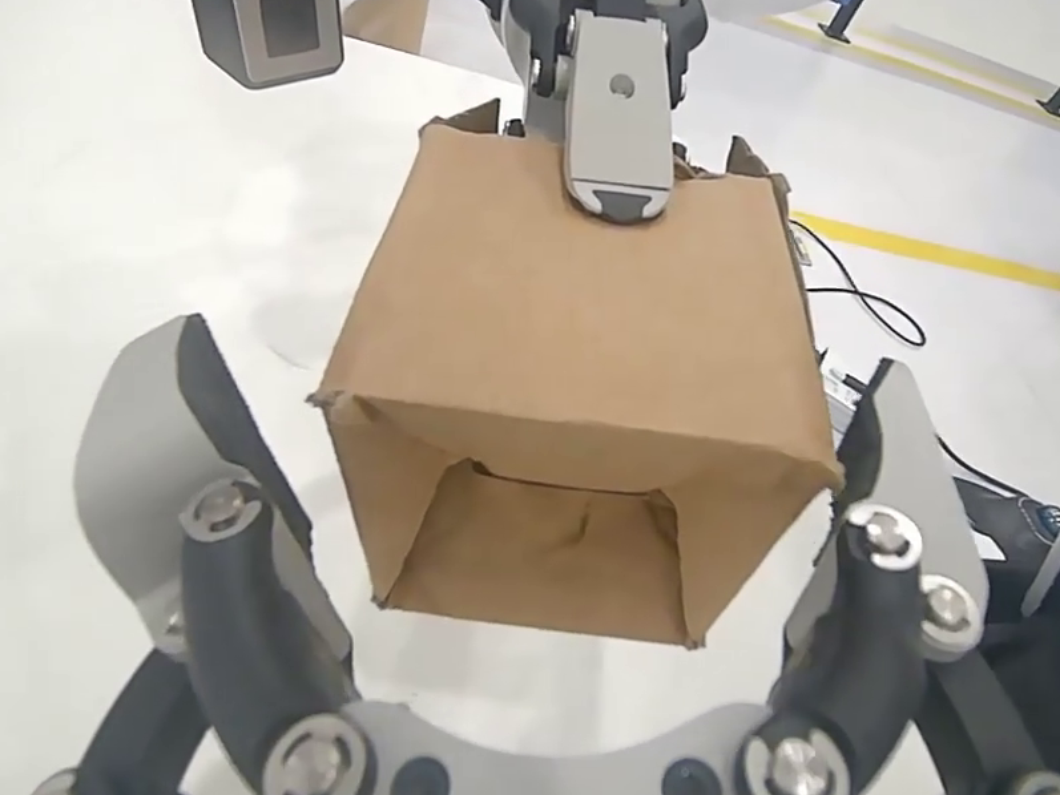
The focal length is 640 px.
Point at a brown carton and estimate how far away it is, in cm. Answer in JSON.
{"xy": [576, 420], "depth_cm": 9.5}
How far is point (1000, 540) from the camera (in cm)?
71.3
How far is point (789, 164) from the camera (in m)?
2.089
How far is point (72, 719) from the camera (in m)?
0.194
